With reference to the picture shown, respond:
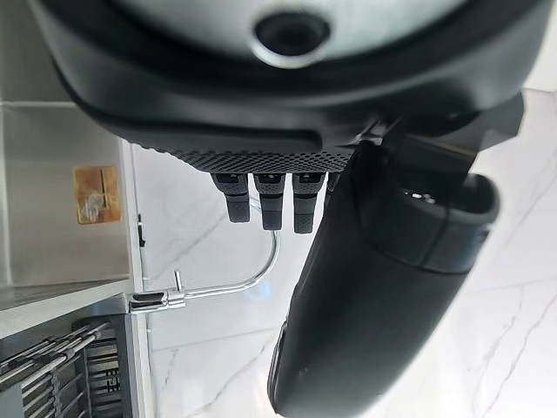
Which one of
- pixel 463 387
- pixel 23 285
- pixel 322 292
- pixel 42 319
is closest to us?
pixel 322 292

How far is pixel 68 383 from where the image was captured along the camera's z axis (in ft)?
1.260

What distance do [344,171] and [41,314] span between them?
0.927 ft

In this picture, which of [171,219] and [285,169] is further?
[171,219]

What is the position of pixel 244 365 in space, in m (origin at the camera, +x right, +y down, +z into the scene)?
(-0.115, 0.369, 0.669)

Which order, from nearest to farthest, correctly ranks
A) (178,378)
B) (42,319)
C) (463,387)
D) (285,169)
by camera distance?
(285,169) → (42,319) → (178,378) → (463,387)

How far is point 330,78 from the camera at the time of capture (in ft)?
0.166

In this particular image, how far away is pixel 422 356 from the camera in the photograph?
722 mm

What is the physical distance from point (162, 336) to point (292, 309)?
0.653 metres

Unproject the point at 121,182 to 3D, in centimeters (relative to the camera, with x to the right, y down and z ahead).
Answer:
(-33.7, -7.4, 52.7)

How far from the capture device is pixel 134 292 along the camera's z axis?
0.501 meters

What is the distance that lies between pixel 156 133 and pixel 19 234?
1.923 ft

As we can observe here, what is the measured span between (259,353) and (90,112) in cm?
72.6

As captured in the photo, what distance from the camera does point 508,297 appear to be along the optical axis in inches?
31.44

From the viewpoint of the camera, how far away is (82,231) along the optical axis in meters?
0.490

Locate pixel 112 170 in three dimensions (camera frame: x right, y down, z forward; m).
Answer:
(-0.351, -0.098, 0.522)

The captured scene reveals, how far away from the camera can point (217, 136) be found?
63mm

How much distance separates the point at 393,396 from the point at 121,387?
2.096 ft

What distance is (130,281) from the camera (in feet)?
1.641

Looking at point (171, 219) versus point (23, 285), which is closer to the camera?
point (23, 285)

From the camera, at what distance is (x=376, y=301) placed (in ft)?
0.207

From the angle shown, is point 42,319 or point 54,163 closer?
point 42,319

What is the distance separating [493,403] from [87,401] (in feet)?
3.328
